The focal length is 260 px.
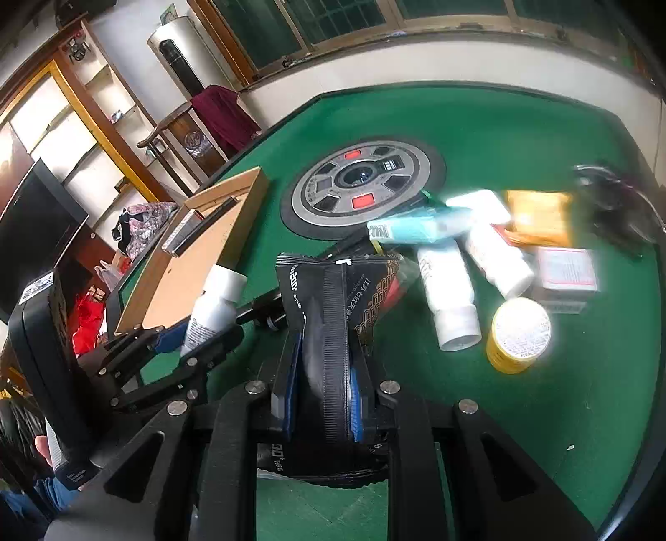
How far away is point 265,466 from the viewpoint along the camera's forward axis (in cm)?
7.2

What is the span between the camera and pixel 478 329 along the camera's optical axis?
138 millimetres

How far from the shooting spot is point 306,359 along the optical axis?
98mm

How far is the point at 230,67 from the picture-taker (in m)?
1.392

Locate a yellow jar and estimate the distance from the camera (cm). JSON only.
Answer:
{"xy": [518, 333], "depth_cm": 11.1}

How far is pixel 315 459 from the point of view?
0.073m

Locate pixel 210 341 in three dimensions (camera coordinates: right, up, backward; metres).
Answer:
(-0.081, -0.047, -0.154)

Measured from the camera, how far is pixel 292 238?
11.37 inches

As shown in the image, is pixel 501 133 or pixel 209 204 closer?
pixel 501 133

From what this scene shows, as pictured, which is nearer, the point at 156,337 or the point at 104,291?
the point at 156,337

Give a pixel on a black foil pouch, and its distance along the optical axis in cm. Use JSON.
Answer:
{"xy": [329, 300], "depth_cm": 11.2}

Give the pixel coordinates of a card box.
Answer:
[565, 271]

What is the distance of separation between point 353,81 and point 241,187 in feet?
3.987

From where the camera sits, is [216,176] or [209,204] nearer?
[209,204]

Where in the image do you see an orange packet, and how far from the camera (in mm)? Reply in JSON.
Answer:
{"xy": [538, 217], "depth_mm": 154}

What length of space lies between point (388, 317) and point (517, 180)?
0.208 metres

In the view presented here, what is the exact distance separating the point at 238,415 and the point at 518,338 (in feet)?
0.445

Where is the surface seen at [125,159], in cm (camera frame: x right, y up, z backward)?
(-146.2, 80.7, -126.8)

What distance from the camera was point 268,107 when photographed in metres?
1.648

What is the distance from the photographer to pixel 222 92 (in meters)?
0.902

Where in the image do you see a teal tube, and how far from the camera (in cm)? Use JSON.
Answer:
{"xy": [417, 229], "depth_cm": 17.0}

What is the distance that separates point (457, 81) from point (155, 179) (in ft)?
6.479
